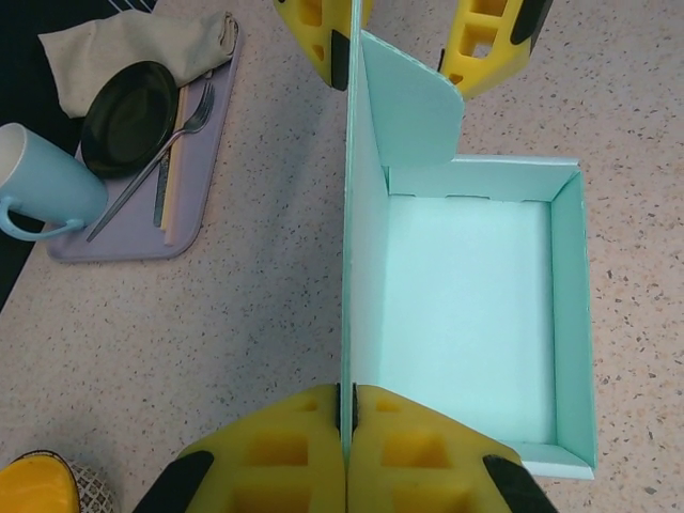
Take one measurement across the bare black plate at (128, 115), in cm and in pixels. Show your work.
Actual size ≈ 14.5 cm
Edges: (89, 168), (169, 71)
Apparent size = sqrt((169 - 89)^2 + (168 - 71)^2) = 126 px
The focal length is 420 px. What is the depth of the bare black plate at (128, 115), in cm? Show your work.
Distance = focal length * actual size / apparent size = 420 * 14.5 / 126 = 48.3 cm
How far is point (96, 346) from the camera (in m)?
0.415
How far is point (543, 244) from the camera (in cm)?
24.0
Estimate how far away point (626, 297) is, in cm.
26.0
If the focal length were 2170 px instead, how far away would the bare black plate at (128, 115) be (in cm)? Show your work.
Distance = focal length * actual size / apparent size = 2170 * 14.5 / 126 = 249.7 cm
